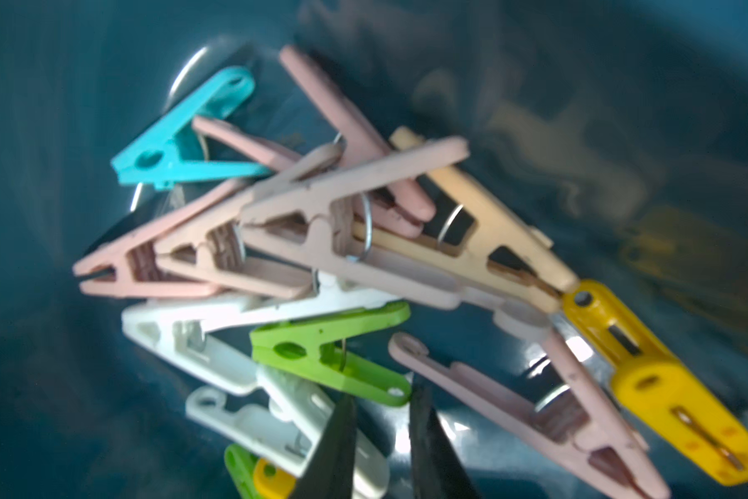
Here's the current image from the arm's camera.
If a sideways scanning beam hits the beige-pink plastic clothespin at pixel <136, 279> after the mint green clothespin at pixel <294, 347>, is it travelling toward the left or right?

left

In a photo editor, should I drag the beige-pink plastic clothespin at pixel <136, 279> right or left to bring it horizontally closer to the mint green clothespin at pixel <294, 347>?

right

